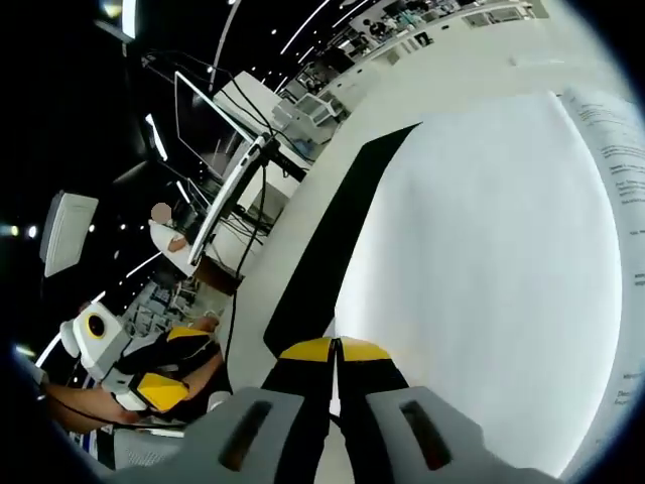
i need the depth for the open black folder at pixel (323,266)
22.1 cm

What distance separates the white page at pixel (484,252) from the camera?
9.8 cm

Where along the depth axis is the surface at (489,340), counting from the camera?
7.3 cm

